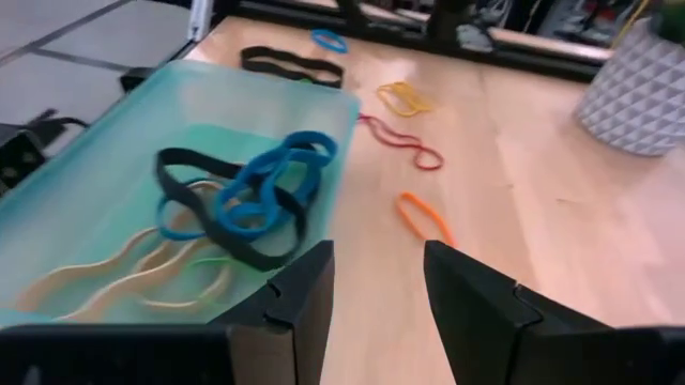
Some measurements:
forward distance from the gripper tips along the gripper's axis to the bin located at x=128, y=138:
8.4 inches.
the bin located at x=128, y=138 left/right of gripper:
Left.
